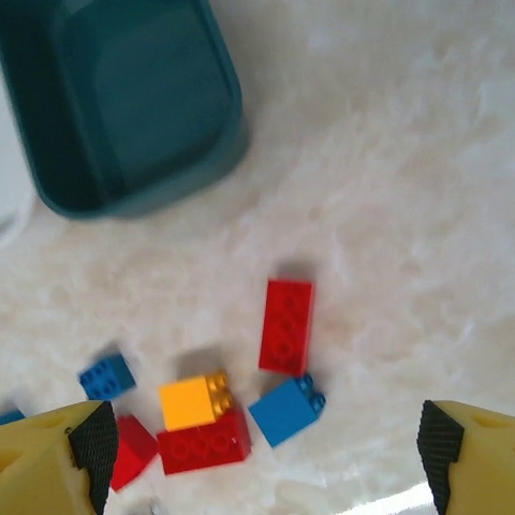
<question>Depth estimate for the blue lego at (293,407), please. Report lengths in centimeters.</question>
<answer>About 27.7 centimeters.</answer>
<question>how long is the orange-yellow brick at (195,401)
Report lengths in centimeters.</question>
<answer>About 5.0 centimeters.</answer>
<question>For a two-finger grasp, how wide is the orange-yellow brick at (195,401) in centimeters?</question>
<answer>About 3.2 centimeters.</answer>
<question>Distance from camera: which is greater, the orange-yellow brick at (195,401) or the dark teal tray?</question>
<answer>The dark teal tray.</answer>
